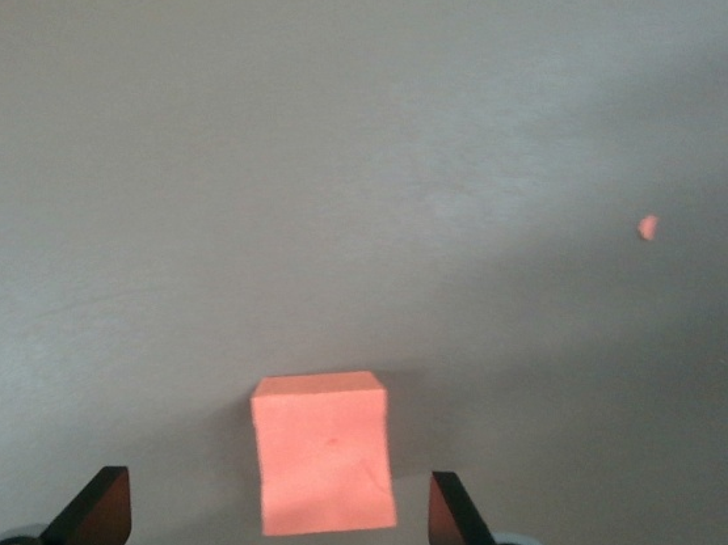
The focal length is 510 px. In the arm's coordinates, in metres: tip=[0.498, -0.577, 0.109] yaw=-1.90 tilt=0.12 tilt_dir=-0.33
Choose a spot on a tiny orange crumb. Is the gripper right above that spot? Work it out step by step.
Tiny orange crumb: pixel (647, 224)
Spot straight below the gripper: (289, 455)
Error right in the image ≈ 0.195 m
Error up in the image ≈ 0.108 m
Image right, in the arm's axes = (cos(yaw), sin(yaw)) = (cos(-1.90), sin(-1.90)) = (-0.323, -0.946)
Image up, in the arm's axes = (-sin(yaw), cos(yaw)) = (0.946, -0.323)
Move = error right × image right + error up × image up = 0.195 × (-0.323, -0.946) + 0.108 × (0.946, -0.323) = (0.039, -0.219) m
Target = tip + move = (0.498, -0.577) + (0.039, -0.219) = (0.537, -0.796) m
Length of the move = √(0.039² + (-0.219)²) = 0.222 m
Lined up (within 0.02 m)? 0.222 ≥ 0.02, so no
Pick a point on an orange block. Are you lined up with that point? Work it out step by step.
Orange block: pixel (322, 423)
Spot straight below the gripper: (289, 455)
Error right in the image ≈ 0.014 m
Error up in the image ≈ 0.013 m
Image right, in the arm's axes = (cos(yaw), sin(yaw)) = (cos(-1.90), sin(-1.90)) = (-0.323, -0.946)
Image up, in the arm's axes = (-sin(yaw), cos(yaw)) = (0.946, -0.323)
Move = error right × image right + error up × image up = 0.014 × (-0.323, -0.946) + 0.013 × (0.946, -0.323) = (0.008, -0.017) m
Target = tip + move = (0.498, -0.577) + (0.008, -0.017) = (0.506, -0.594) m
Length of the move = √(0.008² + (-0.017)²) = 0.019 m
Lined up (within 0.02 m)? 0.019 < 0.02, so yes
